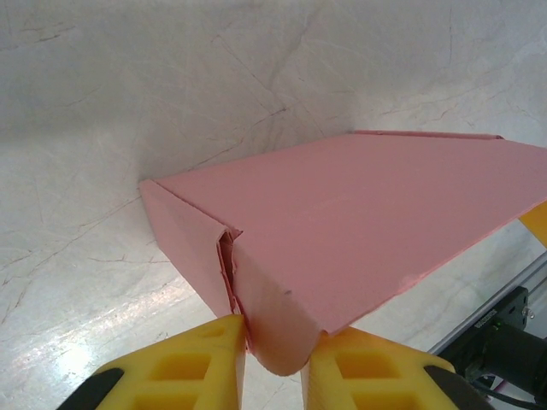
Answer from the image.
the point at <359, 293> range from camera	7 cm
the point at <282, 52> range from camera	20 cm
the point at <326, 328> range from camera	6 cm
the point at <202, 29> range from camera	18 cm
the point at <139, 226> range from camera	18 cm
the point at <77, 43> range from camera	15 cm
